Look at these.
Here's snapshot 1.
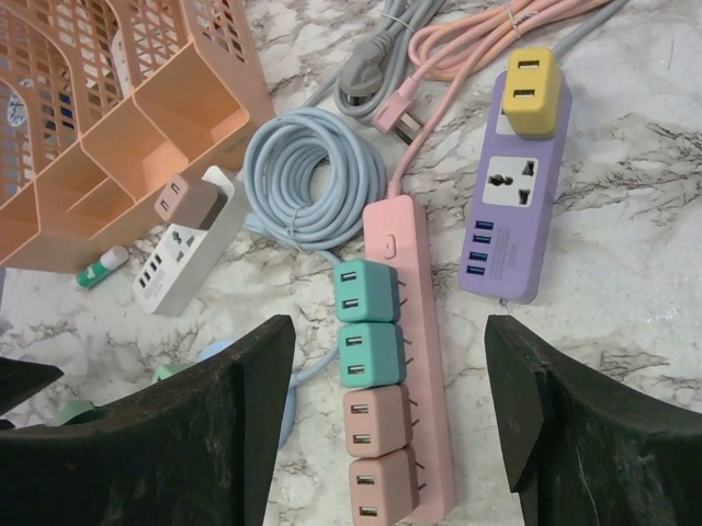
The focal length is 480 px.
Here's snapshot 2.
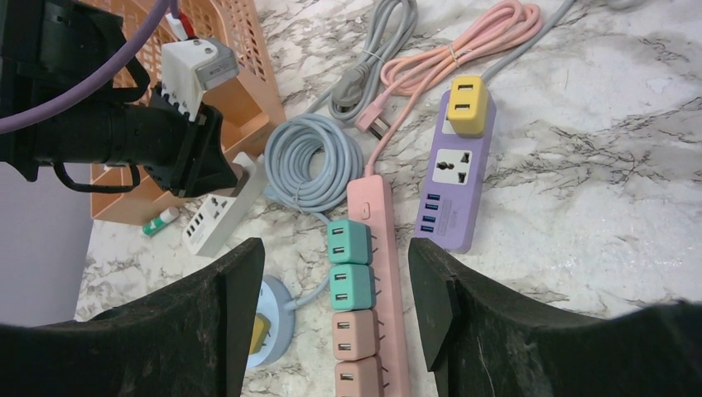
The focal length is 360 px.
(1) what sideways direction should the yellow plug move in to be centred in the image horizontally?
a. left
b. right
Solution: a. left
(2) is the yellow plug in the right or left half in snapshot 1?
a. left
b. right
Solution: b. right
